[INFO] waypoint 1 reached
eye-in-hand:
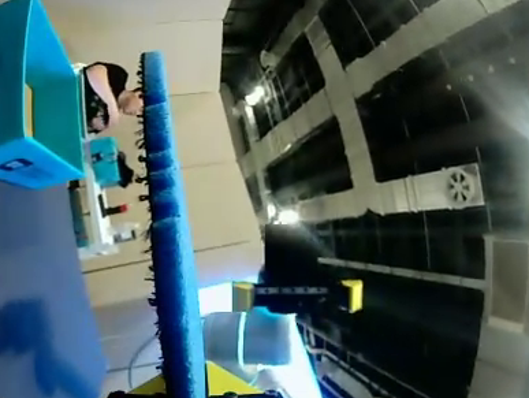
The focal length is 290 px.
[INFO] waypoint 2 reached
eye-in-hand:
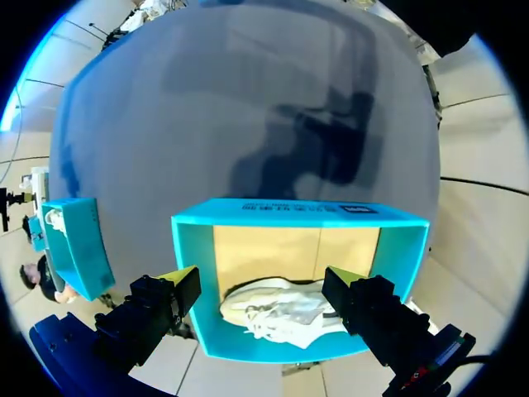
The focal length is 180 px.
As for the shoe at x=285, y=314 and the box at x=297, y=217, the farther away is the shoe.
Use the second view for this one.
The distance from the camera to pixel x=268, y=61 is 28 cm.
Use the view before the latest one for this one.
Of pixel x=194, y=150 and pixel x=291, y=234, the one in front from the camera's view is pixel x=291, y=234.
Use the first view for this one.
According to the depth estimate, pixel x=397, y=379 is 388 cm from the camera.
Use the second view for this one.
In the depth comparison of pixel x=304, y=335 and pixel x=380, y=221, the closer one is pixel x=380, y=221.
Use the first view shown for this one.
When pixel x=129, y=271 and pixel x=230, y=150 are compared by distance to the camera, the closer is pixel x=129, y=271.
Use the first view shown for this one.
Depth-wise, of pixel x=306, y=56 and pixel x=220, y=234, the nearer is pixel x=220, y=234.
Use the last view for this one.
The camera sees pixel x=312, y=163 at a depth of 31 cm.
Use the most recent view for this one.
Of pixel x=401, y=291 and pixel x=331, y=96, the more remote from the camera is pixel x=331, y=96.
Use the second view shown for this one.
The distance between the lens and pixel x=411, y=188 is 30 cm.
